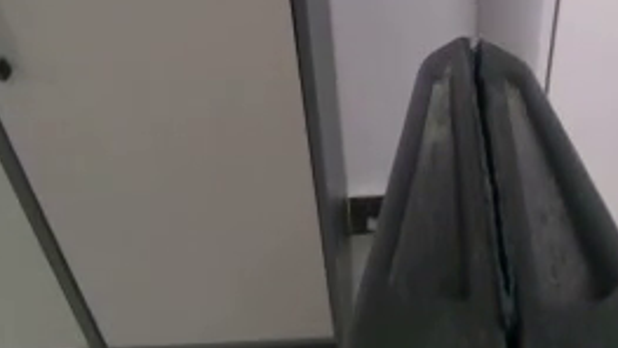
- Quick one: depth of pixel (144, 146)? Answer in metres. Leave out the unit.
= 0.663
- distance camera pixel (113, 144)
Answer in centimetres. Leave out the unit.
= 66.3
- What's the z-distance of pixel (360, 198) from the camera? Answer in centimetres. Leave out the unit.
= 111.6
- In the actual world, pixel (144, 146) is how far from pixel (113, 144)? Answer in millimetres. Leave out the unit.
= 24
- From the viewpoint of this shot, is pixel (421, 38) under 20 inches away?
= no
